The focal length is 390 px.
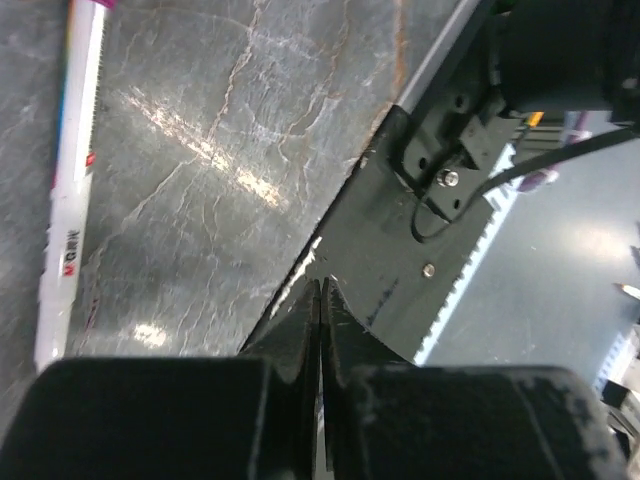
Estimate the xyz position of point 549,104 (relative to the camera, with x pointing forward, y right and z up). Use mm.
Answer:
(199, 114, 70)

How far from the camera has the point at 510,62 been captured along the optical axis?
0.199 m

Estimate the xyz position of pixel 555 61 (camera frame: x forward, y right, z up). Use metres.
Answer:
(0.182, 0.107, 0.084)

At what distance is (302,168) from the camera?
0.176 meters

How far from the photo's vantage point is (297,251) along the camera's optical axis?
0.608 feet

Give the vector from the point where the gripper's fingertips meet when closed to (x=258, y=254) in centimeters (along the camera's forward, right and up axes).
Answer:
(2.5, -2.8, 1.3)

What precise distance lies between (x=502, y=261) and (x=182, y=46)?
0.250m

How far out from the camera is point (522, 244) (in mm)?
299

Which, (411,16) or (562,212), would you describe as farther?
(562,212)

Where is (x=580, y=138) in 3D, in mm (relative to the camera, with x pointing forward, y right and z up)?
(291, 190, 77)

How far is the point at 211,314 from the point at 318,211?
0.067 meters

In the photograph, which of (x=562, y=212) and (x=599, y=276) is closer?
(x=562, y=212)

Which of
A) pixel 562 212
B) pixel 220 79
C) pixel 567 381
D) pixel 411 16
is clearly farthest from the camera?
pixel 562 212

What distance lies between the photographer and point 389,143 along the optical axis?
200 mm

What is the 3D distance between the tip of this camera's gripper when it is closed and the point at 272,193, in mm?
50

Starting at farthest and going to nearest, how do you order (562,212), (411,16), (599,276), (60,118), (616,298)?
1. (616,298)
2. (599,276)
3. (562,212)
4. (411,16)
5. (60,118)

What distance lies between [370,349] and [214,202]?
0.094m

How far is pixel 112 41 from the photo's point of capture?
125 mm

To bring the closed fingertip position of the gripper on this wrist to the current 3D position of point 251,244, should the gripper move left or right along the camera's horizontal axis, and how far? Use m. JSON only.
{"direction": "left", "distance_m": 0.030}

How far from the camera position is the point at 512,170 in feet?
0.753

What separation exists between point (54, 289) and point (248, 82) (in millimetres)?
102

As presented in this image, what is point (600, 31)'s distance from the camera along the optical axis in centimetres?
16.5

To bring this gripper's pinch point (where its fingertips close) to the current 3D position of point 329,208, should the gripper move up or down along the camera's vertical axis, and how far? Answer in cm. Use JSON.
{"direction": "up", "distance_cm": 3.5}

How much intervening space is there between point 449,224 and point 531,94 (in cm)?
8.1

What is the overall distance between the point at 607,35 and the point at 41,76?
214mm

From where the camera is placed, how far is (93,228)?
0.443 ft
